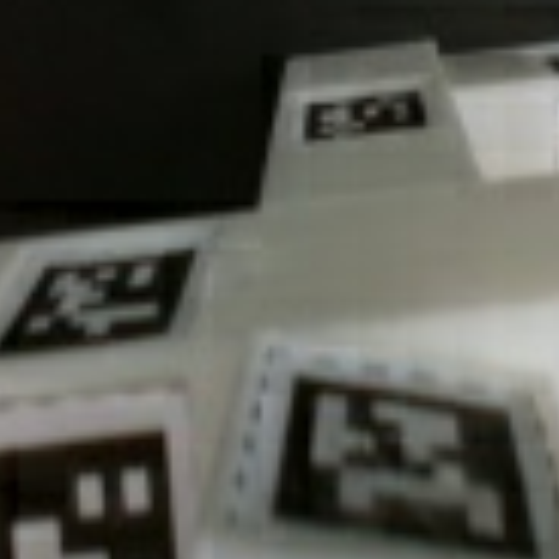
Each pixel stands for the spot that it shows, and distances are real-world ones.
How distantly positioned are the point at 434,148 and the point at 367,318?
0.167 ft

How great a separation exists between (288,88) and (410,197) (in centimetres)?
6.2

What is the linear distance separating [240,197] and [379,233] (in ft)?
0.292

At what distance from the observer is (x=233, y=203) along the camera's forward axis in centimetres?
20.2

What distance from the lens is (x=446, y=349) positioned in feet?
0.315

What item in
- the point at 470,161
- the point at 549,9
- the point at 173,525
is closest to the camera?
the point at 173,525

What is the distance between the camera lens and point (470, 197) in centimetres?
12.0

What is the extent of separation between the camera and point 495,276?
3.96 inches

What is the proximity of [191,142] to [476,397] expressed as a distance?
119mm

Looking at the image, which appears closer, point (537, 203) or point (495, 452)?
point (495, 452)

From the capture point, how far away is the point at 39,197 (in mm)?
204

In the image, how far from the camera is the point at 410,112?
0.161 m

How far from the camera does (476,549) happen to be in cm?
6.9

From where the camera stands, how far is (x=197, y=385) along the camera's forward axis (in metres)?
0.100

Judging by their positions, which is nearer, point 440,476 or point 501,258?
point 440,476

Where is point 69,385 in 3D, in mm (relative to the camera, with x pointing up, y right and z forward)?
(-6, -22, 101)

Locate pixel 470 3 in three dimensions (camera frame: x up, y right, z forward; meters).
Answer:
(0.032, 0.039, 0.193)

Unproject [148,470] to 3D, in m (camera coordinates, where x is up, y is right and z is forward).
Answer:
(-0.011, -0.014, 0.102)

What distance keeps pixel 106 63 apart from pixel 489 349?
12.2 cm

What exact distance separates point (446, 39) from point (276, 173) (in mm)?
61

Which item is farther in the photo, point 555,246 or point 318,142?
point 318,142

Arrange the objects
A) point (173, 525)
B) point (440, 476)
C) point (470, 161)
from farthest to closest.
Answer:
1. point (470, 161)
2. point (173, 525)
3. point (440, 476)

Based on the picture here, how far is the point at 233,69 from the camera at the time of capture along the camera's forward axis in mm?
198
